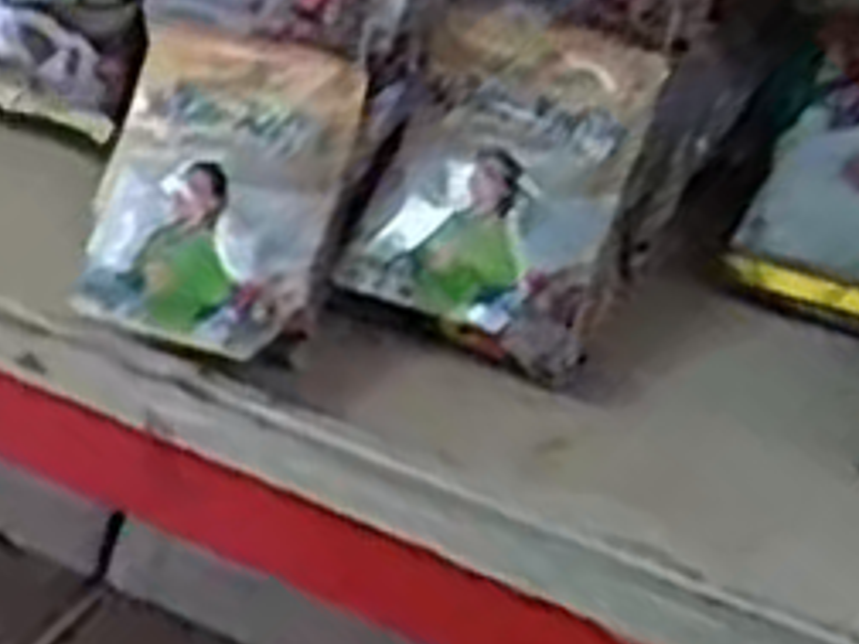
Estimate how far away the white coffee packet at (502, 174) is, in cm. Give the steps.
Edges: (590, 30), (458, 340)
Physical size ≈ 11.4 cm
Apparent size = √((590 - 458)² + (340 - 30)²) = 337 px
Focal length ≈ 2130 px
Depth = focal length · physical size / apparent size = 2130 · 11.4 / 337 = 72.1 cm
